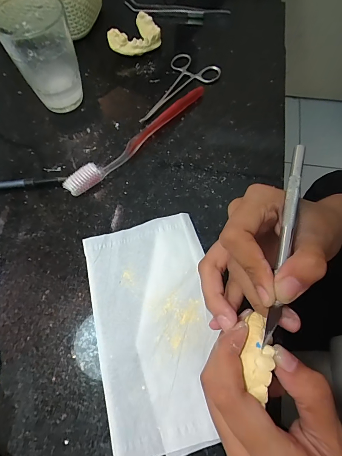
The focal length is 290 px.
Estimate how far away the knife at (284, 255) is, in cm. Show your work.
Opposite edges: (300, 144), (269, 341)
Actual span across the line of sight ~ 12.7 cm
Span in pixels = sqrt((300 - 269)**2 + (341 - 144)**2) = 199 px
Distance = focal length * actual span / span in pixels = 290 * 12.7 / 199 = 18.5 cm
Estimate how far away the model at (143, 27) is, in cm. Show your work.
Opposite edges: (112, 50), (157, 25)
Actual span across the line of sight ~ 6.5 cm
Span in pixels = sqrt((157 - 112)**2 + (50 - 25)**2) = 51 px
Distance = focal length * actual span / span in pixels = 290 * 6.5 / 51 = 37.0 cm
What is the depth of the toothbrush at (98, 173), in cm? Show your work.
Opposite edges: (64, 189), (203, 92)
Actual span across the line of sight ~ 18.1 cm
Span in pixels = sqrt((203 - 64)**2 + (189 - 92)**2) = 169 px
Distance = focal length * actual span / span in pixels = 290 * 18.1 / 169 = 31.1 cm
